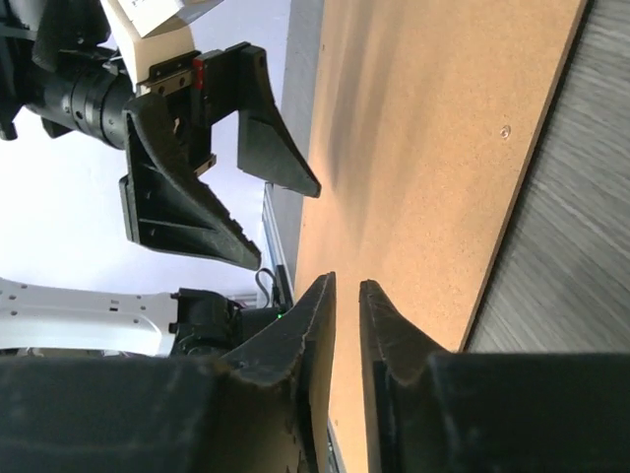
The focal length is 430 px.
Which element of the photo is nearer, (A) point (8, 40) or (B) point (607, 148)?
(B) point (607, 148)

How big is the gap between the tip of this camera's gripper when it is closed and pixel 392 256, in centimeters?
10.9

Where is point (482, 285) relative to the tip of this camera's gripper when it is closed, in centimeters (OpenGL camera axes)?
(5.7, -0.2, -1.7)

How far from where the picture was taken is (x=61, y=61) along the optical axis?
0.297 metres

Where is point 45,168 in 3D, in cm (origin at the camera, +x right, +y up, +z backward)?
(-41.3, 10.6, -69.1)

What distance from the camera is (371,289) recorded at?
0.129m

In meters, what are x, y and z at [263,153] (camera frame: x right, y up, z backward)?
(-0.041, 0.067, -0.348)

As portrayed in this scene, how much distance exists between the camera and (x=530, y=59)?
14.0 centimetres

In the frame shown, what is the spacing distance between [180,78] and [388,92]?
5.16 inches

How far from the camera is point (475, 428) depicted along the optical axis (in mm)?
31

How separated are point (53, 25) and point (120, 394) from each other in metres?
0.315

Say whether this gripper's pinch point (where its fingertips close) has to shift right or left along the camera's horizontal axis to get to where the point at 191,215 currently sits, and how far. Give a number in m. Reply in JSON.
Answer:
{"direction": "left", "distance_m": 0.088}

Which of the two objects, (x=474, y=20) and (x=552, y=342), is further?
(x=474, y=20)

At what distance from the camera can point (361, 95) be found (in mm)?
299

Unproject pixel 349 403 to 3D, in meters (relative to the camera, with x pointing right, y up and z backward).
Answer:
(0.028, -0.130, -0.329)

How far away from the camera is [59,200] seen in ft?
2.391

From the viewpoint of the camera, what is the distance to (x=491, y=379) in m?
0.032

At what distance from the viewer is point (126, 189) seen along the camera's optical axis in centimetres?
26.1

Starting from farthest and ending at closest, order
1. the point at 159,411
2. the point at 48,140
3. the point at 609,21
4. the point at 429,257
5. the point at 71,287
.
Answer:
the point at 71,287, the point at 48,140, the point at 429,257, the point at 609,21, the point at 159,411

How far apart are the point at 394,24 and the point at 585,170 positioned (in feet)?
0.551

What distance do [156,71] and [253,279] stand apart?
0.688 m

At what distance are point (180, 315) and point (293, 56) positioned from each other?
340 millimetres

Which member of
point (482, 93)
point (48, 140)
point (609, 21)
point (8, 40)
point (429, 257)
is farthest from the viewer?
point (48, 140)

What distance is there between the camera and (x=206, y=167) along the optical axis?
0.343 meters

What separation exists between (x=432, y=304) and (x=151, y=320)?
0.378 meters

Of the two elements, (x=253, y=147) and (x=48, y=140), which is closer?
(x=253, y=147)

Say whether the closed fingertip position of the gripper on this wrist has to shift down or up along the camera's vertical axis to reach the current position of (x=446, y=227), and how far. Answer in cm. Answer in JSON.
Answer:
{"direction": "up", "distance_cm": 2.2}
